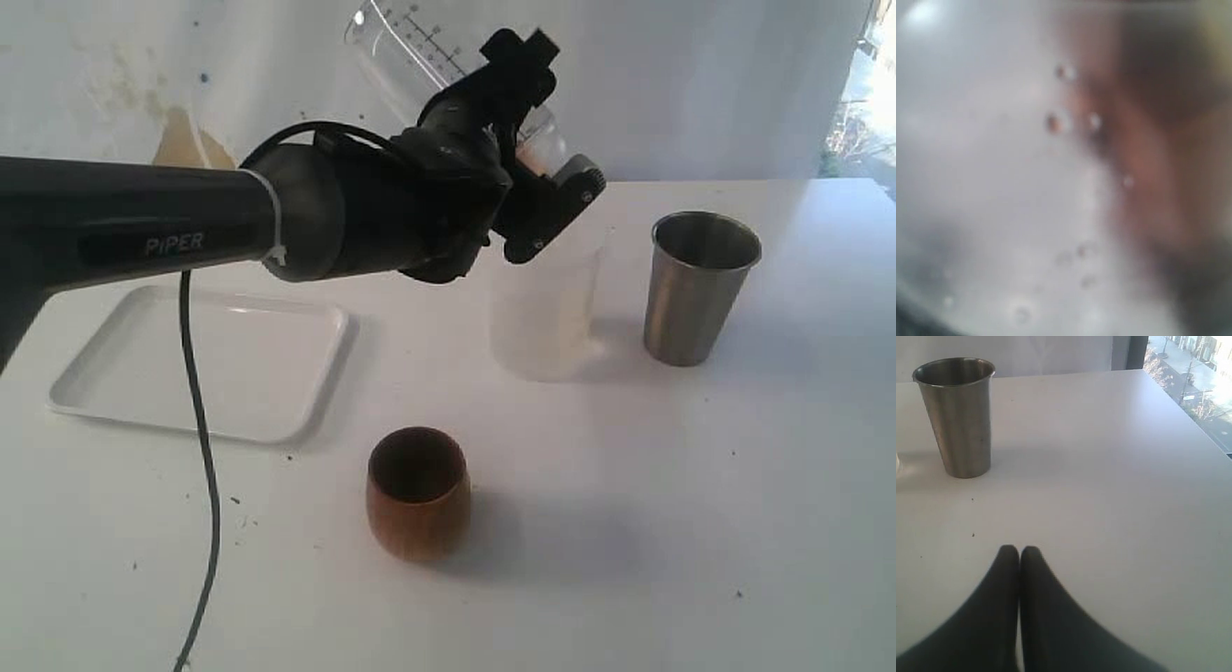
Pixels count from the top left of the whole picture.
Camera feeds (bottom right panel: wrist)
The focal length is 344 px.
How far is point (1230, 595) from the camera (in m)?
0.276
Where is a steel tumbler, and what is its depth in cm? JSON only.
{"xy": [956, 416], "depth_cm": 36.7}
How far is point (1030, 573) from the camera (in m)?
0.098
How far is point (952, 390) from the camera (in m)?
0.345
